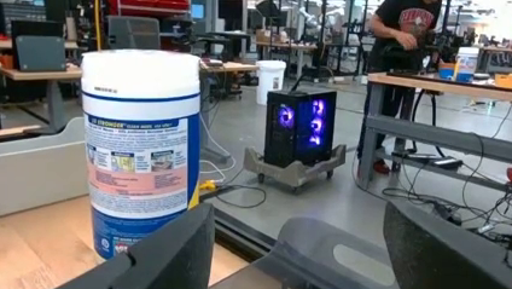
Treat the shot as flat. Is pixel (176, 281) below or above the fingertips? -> below
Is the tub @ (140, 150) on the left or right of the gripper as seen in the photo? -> left
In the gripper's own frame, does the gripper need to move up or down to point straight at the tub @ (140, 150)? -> down
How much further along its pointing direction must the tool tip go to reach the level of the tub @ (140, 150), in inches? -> 9
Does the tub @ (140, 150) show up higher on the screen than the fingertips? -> yes
